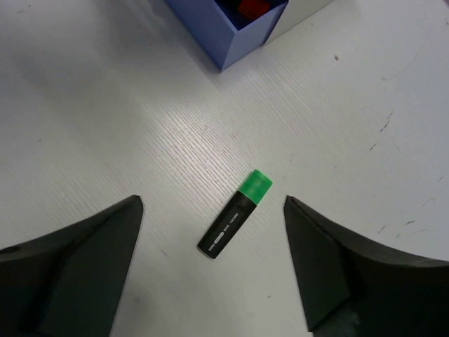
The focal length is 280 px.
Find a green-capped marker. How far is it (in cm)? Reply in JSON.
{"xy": [255, 187], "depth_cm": 29.9}
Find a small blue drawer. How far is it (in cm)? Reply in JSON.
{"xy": [226, 38], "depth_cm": 27.1}
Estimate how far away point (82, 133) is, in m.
0.289
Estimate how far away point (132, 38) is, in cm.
31.4
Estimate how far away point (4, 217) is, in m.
0.264
